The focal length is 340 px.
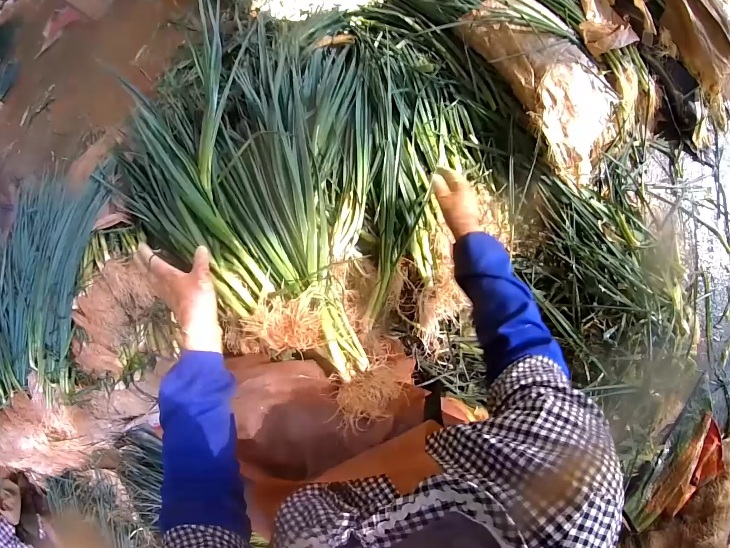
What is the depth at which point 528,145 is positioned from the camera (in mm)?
712

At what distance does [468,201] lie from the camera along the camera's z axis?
53.9 centimetres

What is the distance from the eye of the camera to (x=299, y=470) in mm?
469

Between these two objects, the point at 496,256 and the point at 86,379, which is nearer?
the point at 496,256

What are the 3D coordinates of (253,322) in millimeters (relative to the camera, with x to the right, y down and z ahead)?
(-182, 82, 541)

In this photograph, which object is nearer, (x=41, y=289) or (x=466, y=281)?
(x=466, y=281)

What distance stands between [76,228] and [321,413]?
0.737 metres

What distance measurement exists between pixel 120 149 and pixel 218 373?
30.72 inches

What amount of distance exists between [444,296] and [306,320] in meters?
0.280

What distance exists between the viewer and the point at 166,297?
0.427m

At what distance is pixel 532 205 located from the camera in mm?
784

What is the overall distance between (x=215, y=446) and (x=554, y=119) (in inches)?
34.42

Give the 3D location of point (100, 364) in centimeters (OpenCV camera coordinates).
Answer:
(-64.4, 24.3, 64.1)

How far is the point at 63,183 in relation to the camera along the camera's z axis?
711 millimetres

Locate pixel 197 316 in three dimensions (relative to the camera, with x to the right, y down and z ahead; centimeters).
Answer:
(-21.6, 5.9, 40.5)

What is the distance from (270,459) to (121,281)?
1.636 feet

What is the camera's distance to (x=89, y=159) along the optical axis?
744 mm

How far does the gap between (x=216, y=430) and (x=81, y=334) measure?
56.4cm

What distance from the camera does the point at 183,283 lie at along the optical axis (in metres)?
0.412

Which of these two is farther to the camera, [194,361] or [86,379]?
[86,379]

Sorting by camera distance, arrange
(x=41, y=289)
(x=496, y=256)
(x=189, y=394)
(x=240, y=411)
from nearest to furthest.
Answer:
(x=189, y=394)
(x=240, y=411)
(x=496, y=256)
(x=41, y=289)

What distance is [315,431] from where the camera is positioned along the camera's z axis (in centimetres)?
44.8

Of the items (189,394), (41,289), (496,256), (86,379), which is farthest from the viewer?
(86,379)
